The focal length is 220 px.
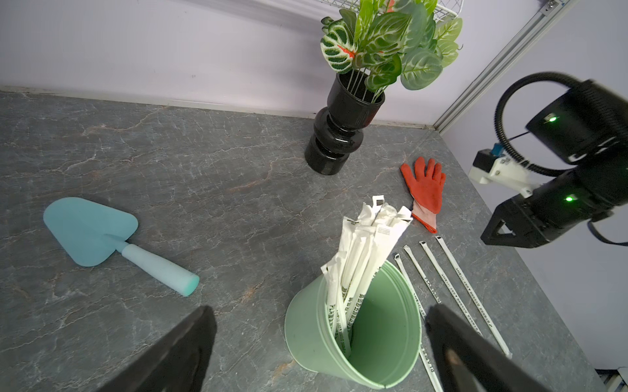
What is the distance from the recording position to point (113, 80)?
40.3 cm

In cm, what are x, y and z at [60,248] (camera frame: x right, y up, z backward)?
(-31.8, -6.5, -27.3)

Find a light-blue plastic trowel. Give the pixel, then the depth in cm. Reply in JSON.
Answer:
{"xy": [90, 230], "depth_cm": 28.6}

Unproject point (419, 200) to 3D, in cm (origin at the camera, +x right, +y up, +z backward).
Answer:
(24.6, -1.7, -53.0)

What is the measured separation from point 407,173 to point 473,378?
53.9cm

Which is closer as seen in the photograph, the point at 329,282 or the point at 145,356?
the point at 145,356

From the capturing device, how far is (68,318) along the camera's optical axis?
24.6cm

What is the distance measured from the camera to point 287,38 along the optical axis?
0.436 meters

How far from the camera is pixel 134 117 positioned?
1.303 ft

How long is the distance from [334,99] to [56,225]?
1.332ft

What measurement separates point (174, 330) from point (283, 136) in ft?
1.497

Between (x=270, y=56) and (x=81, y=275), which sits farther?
(x=270, y=56)

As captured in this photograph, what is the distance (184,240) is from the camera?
32.5cm

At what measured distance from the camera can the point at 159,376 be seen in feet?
0.210

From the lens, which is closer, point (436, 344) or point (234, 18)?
point (436, 344)

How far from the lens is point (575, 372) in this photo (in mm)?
448

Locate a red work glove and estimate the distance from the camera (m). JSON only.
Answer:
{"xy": [424, 189], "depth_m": 0.558}

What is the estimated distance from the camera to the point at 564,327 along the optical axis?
503 millimetres

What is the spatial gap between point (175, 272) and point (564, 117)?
0.469 metres
